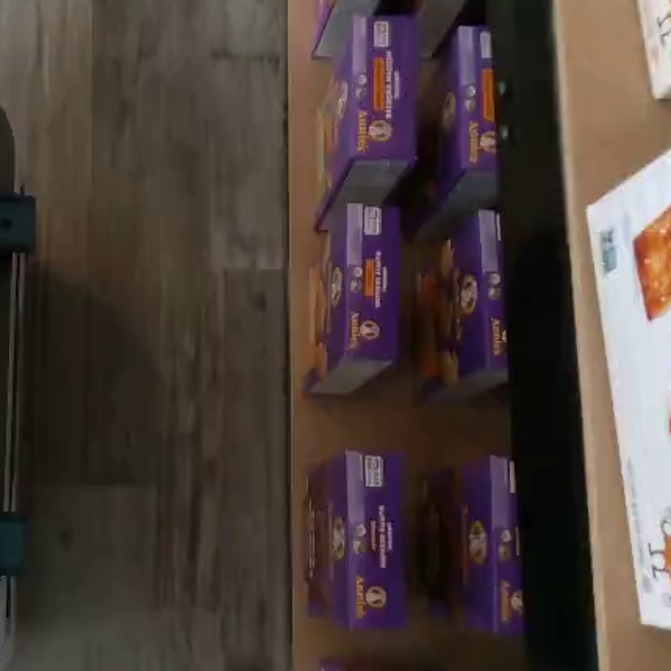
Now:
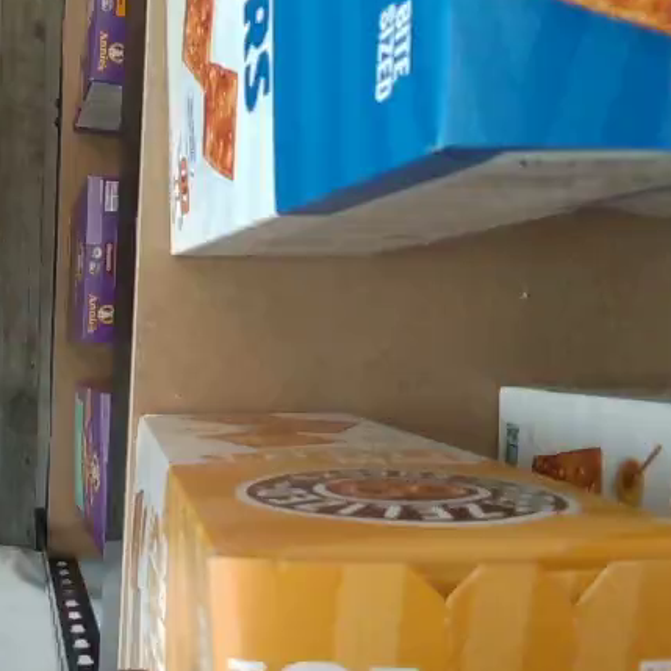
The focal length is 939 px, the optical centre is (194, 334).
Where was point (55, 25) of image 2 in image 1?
[276, 296]
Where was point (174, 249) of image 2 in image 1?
[647, 620]
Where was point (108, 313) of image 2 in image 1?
[377, 597]
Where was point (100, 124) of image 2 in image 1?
[334, 390]
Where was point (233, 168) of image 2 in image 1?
out of view
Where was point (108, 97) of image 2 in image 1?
[354, 370]
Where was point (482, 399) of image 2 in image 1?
out of view
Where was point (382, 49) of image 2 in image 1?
out of view
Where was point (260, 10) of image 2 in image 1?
out of view
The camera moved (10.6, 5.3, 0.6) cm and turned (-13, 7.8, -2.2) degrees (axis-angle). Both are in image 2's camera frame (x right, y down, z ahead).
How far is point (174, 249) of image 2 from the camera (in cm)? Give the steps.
Match in image 1: (647, 620)
Lens distortion: small
Corrected for the turn = (647, 620) rotated by (13, -7.8, 2.2) degrees = (477, 403)
Parallax in x = 477 - 174 = 303 px
Pixels from centre = 477 - 194 = 283 px
Depth = (focal length × move right - pixels from centre × move ahead) / parallax = (939 × 10.6 - 283 × 0.6) / 303 = (9953.4 - 169.8) / 303 = 9783.6 / 303 = 32.3 cm
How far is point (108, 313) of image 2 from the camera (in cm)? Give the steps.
Match in image 1: (377, 597)
Lens distortion: small
Corrected for the turn = (377, 597) rotated by (13, -7.8, 2.2) degrees = (237, 379)
Parallax in x = 237 - 108 = 129 px
Pixels from centre = 237 - 194 = 43 px
Depth = (focal length × move right - pixels from centre × move ahead) / parallax = (939 × 10.6 - 43 × 0.6) / 129 = (9953.4 - 25.8) / 129 = 9927.6 / 129 = 77.0 cm
